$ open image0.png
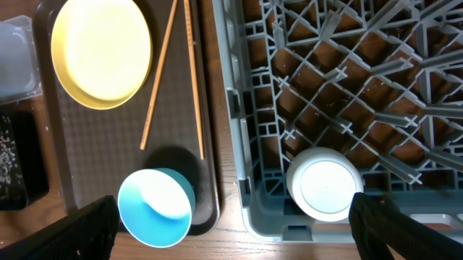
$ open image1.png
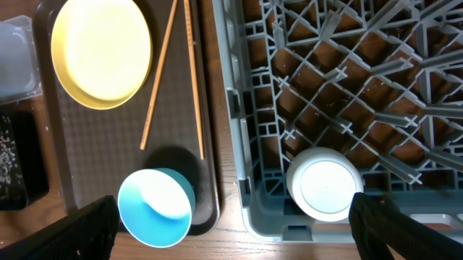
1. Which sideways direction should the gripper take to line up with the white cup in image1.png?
right
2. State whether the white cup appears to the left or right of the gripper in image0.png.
right
